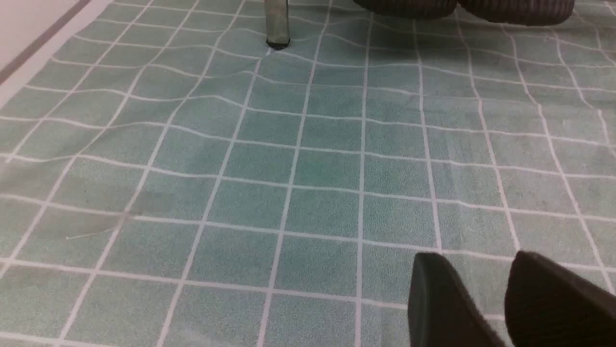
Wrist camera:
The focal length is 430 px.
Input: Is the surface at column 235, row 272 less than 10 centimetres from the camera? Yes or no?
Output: no
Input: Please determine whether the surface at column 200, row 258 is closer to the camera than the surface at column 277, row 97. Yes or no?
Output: yes
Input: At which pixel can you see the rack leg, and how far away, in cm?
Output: column 277, row 23, 40.1 centimetres
